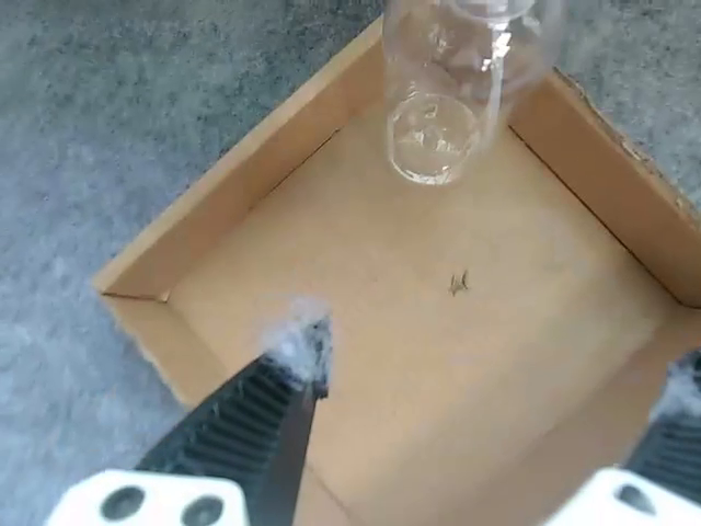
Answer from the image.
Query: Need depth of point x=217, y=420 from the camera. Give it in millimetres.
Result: Depth: 88mm.
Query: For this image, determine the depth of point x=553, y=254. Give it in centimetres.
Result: It's 18.3cm away.
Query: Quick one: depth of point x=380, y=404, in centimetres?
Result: Somewhere near 18.6cm.
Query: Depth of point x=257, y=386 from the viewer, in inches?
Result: Around 3.9in.
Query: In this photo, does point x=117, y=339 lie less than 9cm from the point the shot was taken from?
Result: No
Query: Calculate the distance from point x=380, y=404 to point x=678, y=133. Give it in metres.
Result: Roughly 0.150m in a straight line.
